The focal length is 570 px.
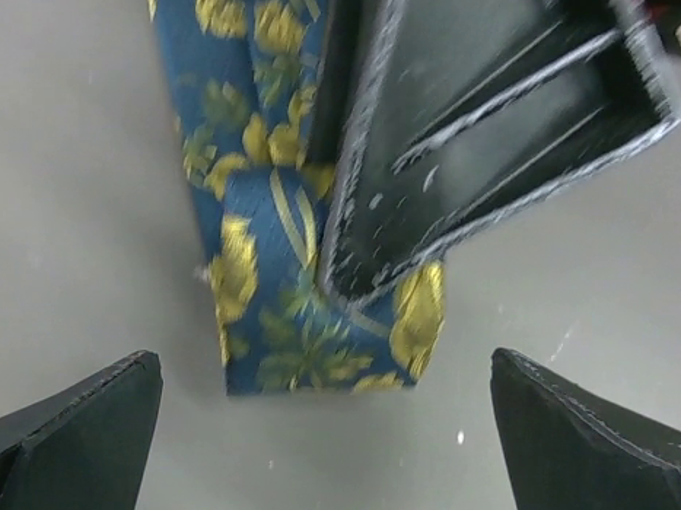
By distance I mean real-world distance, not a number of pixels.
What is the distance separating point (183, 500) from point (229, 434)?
26mm

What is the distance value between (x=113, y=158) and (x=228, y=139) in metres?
0.046

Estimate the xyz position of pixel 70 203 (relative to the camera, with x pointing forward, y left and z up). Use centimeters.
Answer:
(19.9, 9.6, 1.8)

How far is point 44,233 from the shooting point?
0.196 m

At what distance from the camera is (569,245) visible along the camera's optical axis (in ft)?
0.706

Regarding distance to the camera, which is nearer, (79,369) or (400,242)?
(400,242)

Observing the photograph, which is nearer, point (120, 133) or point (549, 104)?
point (549, 104)

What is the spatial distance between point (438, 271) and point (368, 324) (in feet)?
0.068

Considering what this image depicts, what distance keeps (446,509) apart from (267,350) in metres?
0.100

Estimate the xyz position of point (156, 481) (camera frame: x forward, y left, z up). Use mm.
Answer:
(184, 62, -76)

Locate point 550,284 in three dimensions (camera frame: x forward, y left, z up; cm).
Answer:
(21.2, -7.7, -1.1)

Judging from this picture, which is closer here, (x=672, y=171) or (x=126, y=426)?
(x=126, y=426)

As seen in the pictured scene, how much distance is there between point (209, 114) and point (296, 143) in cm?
3.3

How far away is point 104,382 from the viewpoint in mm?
116

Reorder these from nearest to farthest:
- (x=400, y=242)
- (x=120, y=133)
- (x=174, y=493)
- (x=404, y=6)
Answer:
(x=404, y=6)
(x=400, y=242)
(x=174, y=493)
(x=120, y=133)

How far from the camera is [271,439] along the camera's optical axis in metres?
0.191

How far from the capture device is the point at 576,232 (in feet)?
0.711

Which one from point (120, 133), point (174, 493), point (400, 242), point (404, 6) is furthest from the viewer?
point (120, 133)

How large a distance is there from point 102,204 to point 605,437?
0.572ft

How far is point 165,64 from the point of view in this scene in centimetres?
19.7

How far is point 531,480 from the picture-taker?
118 mm

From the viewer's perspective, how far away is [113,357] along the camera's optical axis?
190 mm

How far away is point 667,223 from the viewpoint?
0.221 meters
